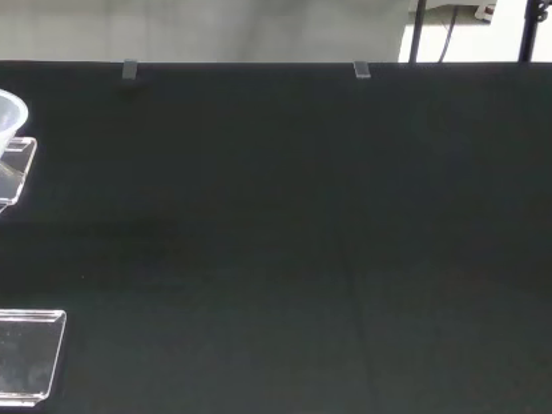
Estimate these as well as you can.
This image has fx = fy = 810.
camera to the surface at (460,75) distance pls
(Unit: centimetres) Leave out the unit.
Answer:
107.1
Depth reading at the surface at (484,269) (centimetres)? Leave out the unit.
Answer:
77.1
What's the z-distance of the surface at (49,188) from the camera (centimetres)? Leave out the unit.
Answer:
83.0
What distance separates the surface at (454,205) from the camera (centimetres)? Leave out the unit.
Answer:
84.8
